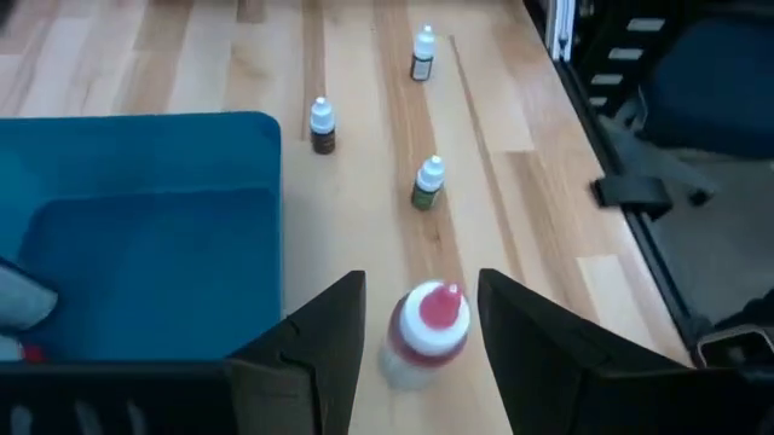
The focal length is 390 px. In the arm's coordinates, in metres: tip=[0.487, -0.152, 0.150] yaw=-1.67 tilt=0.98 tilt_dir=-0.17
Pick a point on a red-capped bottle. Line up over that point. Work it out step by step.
Red-capped bottle: at (431, 313)
Spot straight below the gripper: (383, 401)
Offset right in the picture: about 0.010 m
Offset up in the picture: about 0.011 m
Picture right, in the arm's axes = (cos(yaw), sin(yaw)) = (cos(-1.67), sin(-1.67)) = (-0.099, -0.995)
Picture up, in the arm's axes = (-sin(yaw), cos(yaw)) = (0.995, -0.099)
Move = offset right * picture right + offset up * picture up = 0.010 * (-0.099, -0.995) + 0.011 * (0.995, -0.099) = (0.010, -0.011) m
New position = tip + move = (0.487, -0.152) + (0.010, -0.011) = (0.497, -0.163) m
Distance to move = sqrt(0.010^2 + (-0.011)^2) = 0.015 m
Lined up already (within 0.02 m)? 0.015 < 0.02, so yes
